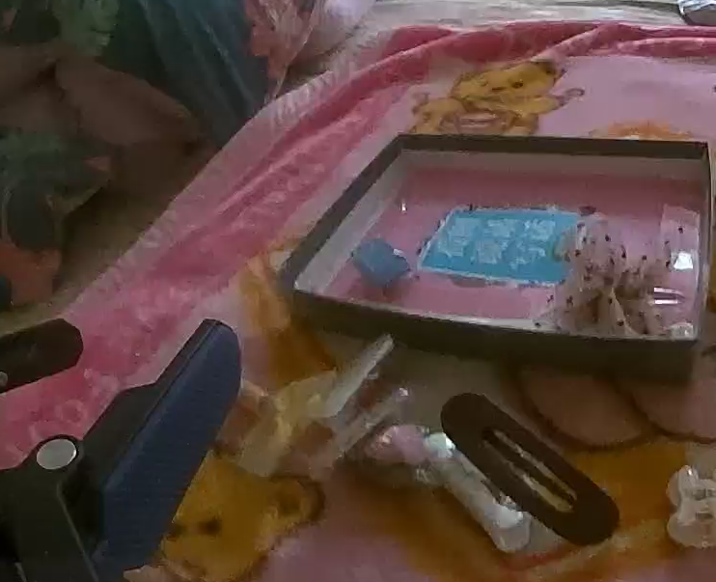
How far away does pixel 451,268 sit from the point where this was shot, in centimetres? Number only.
45
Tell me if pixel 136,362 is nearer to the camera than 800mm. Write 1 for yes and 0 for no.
1
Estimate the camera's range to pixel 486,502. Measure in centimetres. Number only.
28
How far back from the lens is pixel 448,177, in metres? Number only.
0.55
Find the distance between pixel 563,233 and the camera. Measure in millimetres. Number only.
441
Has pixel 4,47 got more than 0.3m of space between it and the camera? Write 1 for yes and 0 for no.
1
